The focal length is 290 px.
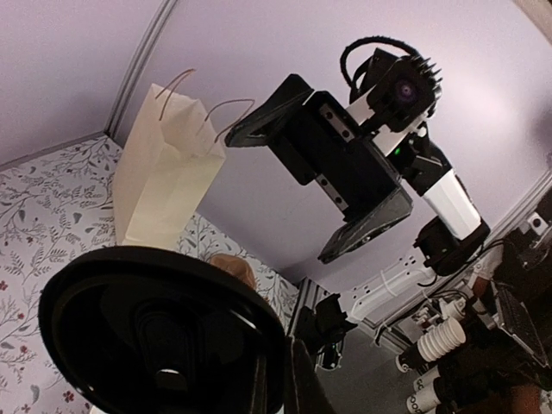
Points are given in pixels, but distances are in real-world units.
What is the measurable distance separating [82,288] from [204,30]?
2.383 ft

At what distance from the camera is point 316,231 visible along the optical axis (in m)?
0.759

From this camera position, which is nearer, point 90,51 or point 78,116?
point 90,51

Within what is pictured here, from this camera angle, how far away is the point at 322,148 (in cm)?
24.4

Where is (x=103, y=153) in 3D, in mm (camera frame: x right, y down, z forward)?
(-452, -132, 683)

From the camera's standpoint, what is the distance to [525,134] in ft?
1.685

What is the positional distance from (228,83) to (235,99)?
4.4 centimetres

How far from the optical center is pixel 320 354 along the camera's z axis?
1.983 feet

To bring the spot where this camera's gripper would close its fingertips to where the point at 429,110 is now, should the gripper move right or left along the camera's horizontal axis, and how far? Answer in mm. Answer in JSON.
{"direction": "right", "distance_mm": 107}

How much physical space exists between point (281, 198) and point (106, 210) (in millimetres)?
423

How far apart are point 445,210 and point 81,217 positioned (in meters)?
0.651

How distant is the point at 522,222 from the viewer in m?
0.581

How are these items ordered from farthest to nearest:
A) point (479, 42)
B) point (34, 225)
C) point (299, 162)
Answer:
point (479, 42), point (34, 225), point (299, 162)

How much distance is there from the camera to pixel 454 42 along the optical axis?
496 mm

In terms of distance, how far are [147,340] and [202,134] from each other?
48.0 centimetres

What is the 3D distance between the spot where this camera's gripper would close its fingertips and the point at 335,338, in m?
0.521

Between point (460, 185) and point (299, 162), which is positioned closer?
point (299, 162)

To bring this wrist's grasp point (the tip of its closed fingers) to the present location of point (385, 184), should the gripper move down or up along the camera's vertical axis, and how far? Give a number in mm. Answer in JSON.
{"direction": "up", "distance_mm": 66}

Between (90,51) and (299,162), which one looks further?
(90,51)

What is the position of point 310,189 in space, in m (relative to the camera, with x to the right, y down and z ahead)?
(0.089, -0.033, 0.719)

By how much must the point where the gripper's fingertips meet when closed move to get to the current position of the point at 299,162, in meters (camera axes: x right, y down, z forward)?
(0.022, -0.086, 0.154)

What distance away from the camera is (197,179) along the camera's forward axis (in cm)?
46.9

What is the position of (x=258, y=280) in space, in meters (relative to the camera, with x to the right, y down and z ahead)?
(-0.038, 0.191, 0.703)

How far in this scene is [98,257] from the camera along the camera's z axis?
69mm

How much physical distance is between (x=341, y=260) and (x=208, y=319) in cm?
73.0

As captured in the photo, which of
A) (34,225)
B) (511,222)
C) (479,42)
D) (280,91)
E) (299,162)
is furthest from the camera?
(511,222)

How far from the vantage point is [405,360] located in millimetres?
733
